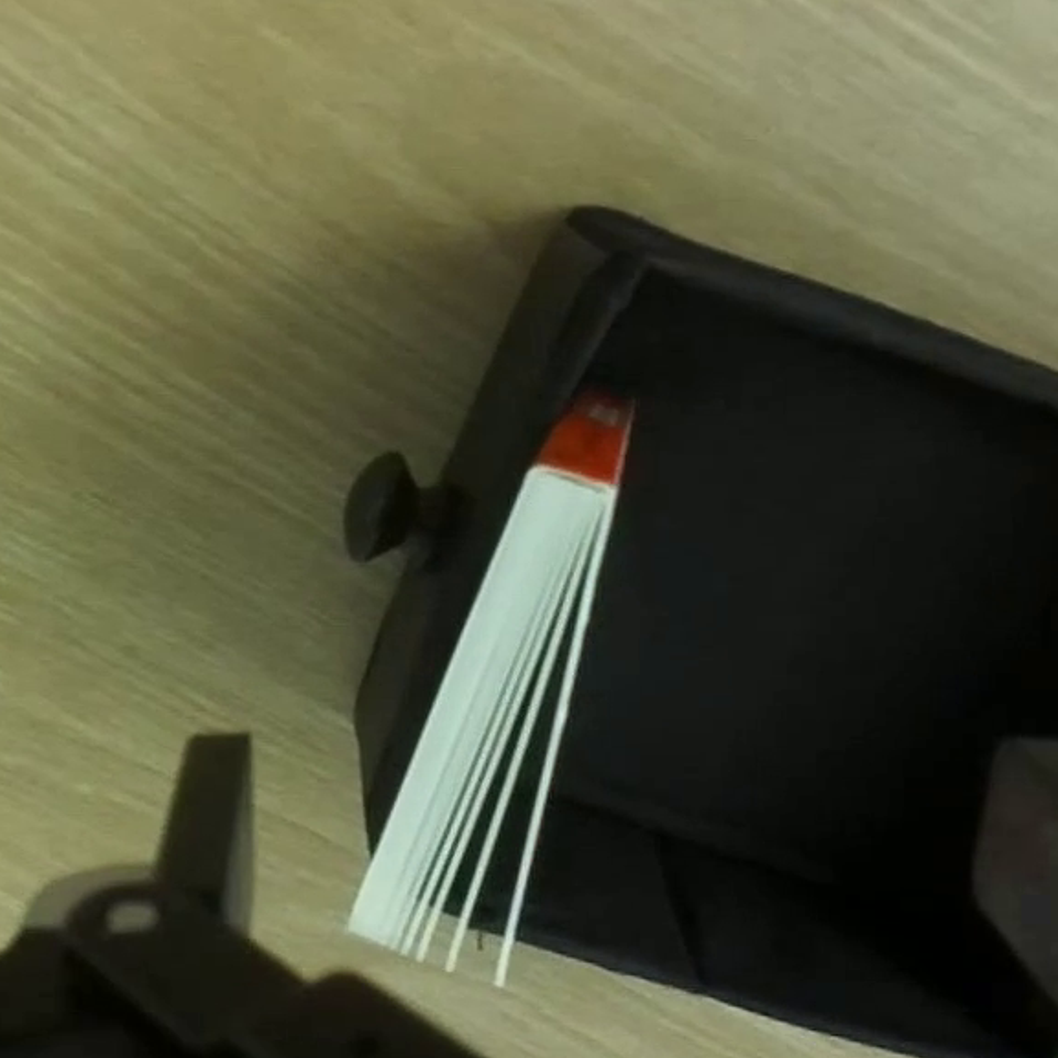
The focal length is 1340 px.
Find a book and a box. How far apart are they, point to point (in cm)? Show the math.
Book: pixel (501, 701), depth ≈ 21.7 cm
Box: pixel (950, 558), depth ≈ 31.2 cm
Difference in the image plane ≈ 11.6 cm
Depth difference = 31.2 - 21.7 = 9.5 cm
Distance = sqrt(difference in the image plane^2 + depth difference^2) = sqrt(11.6^2 + 9.5^2) = 15.0 cm
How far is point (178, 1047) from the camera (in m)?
0.10
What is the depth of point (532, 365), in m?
0.25
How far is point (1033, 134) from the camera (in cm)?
28.0
